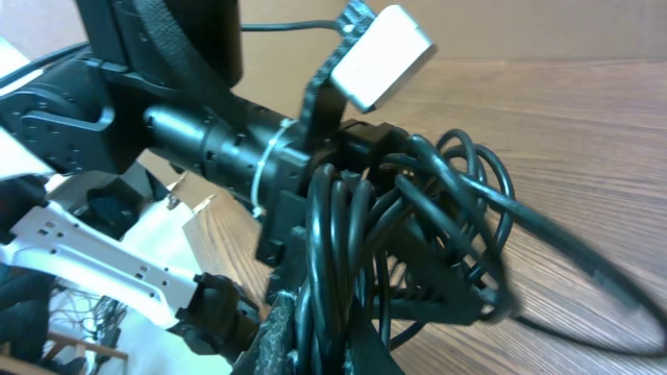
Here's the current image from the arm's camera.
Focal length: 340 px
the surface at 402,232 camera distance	12.7 cm.
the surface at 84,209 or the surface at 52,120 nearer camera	The surface at 52,120.
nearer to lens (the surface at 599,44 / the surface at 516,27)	The surface at 599,44.
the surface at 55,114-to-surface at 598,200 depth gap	24.8 cm.
